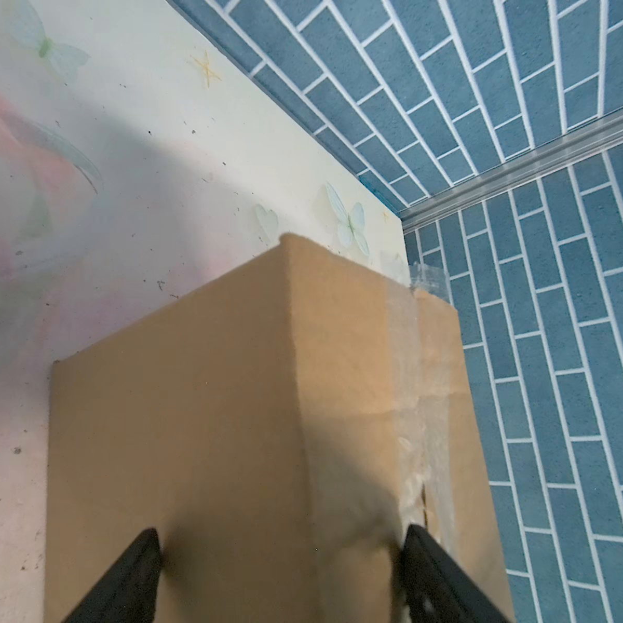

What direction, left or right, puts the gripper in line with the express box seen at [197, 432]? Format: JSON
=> {"value": "left"}
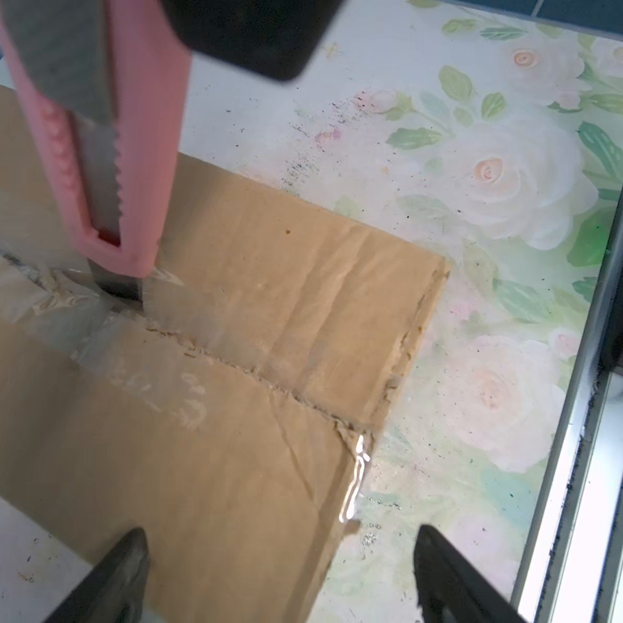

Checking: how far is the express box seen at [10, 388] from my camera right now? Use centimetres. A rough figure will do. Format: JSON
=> {"value_cm": 12}
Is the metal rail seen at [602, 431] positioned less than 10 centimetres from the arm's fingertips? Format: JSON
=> {"value": false}
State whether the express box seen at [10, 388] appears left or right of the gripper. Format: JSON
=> {"value": "left"}
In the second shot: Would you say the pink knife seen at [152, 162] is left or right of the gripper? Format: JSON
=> {"value": "left"}
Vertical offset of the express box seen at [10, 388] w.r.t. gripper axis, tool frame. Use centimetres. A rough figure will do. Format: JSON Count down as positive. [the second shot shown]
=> {"down_cm": -2}
